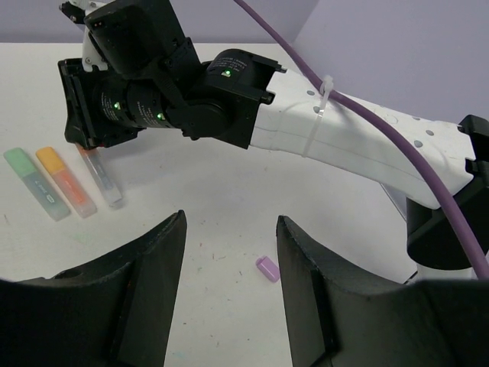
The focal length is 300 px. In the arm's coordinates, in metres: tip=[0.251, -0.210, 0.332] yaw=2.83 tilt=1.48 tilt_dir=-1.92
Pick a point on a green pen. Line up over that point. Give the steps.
Green pen: at (16, 157)
Where the gripper would land: (137, 319)
Offset right in the picture ≈ -0.204 m
Offset up in the picture ≈ 0.184 m
Picture right, in the arm's axes = (cos(yaw), sin(yaw)) = (cos(2.83), sin(2.83)) = (-0.952, 0.307)
Picture up, in the arm's axes = (-sin(yaw), cos(yaw)) = (-0.307, -0.952)
Move = offset right × picture right + offset up × picture up = -0.204 × (-0.952, 0.307) + 0.184 × (-0.307, -0.952) = (0.138, -0.238) m
Target = tip + move = (0.251, -0.210) + (0.138, -0.238) = (0.389, -0.448) m
Length of the move = √(0.138² + (-0.238)²) = 0.275 m
Lined up before the move (within 0.02 m)? 0.275 ≥ 0.02, so no
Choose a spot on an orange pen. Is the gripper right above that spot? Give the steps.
Orange pen: at (55, 166)
Where the gripper would land: (137, 319)
Offset right in the picture ≈ -0.156 m
Offset up in the picture ≈ 0.185 m
Picture right, in the arm's axes = (cos(yaw), sin(yaw)) = (cos(2.83), sin(2.83)) = (-0.952, 0.307)
Picture up, in the arm's axes = (-sin(yaw), cos(yaw)) = (-0.307, -0.952)
Move = offset right × picture right + offset up × picture up = -0.156 × (-0.952, 0.307) + 0.185 × (-0.307, -0.952) = (0.092, -0.224) m
Target = tip + move = (0.251, -0.210) + (0.092, -0.224) = (0.343, -0.434) m
Length of the move = √(0.092² + (-0.224)²) = 0.242 m
Lined up (within 0.02 m)? 0.242 ≥ 0.02, so no
